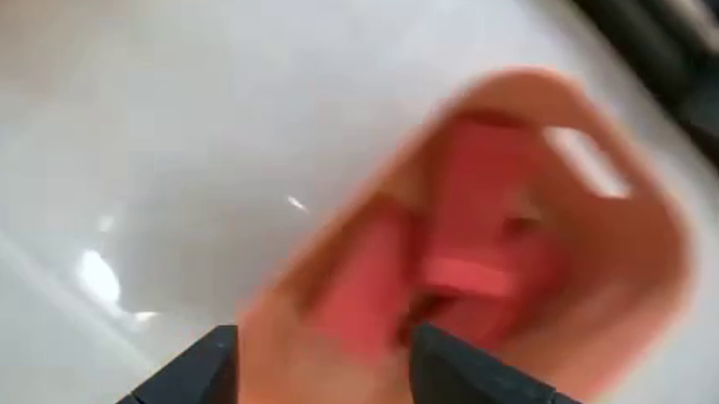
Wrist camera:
How far must the jaws travel forward to reach the level of the orange-red tray seen at <624, 282> in millimetres? -> ~87mm.
gripper to the orange-red tray seen at <624, 282>: go left or go right? -> Right.
